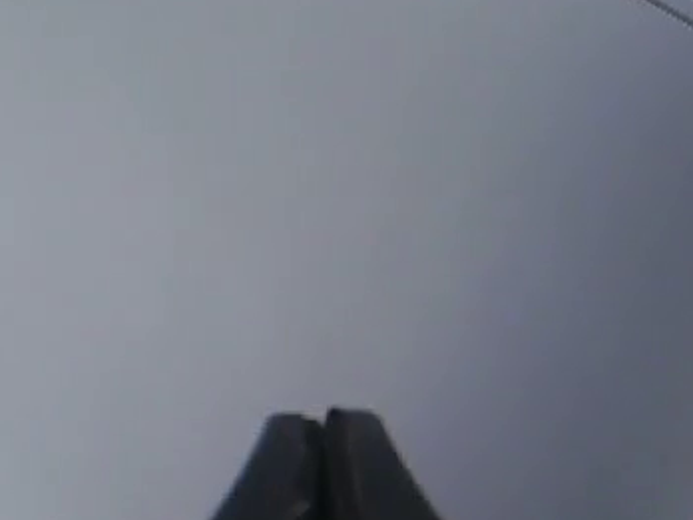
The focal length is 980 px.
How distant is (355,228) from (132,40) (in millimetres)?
291

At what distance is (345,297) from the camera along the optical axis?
0.945 metres

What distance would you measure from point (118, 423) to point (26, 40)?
386mm

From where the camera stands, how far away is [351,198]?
958 mm

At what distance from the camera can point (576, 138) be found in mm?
966

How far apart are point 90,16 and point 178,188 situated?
0.641ft

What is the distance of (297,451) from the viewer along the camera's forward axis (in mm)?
104

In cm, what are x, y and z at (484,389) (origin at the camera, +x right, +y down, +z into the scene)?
(13.0, 12.1, 93.0)

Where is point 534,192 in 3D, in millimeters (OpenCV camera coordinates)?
(184, -66, 960)

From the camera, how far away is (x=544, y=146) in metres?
0.965

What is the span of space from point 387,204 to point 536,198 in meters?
0.146

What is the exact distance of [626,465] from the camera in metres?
0.922

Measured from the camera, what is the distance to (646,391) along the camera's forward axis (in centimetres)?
93.0

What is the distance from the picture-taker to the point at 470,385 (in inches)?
36.67

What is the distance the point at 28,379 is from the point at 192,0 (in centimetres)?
40.3

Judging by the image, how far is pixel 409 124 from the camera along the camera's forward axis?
38.10 inches

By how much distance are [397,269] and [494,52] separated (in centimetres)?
24.0

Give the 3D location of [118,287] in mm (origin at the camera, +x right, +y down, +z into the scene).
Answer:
(-219, 27, 943)
